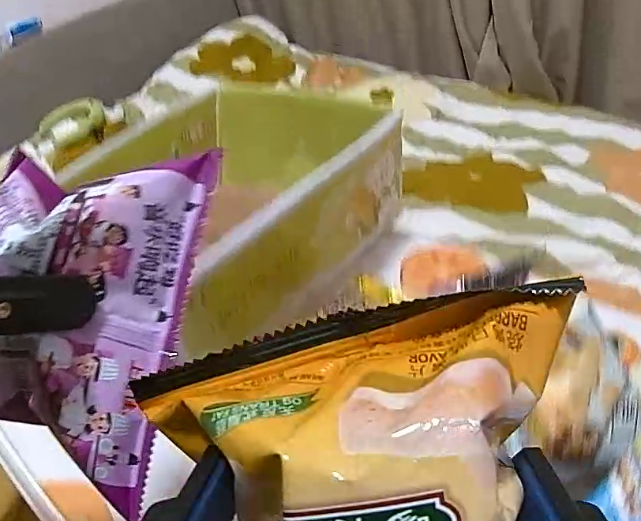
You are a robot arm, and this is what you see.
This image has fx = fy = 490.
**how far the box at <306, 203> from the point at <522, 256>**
approximately 461 millimeters

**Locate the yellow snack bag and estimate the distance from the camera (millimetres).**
<384, 448>, 86 millimeters

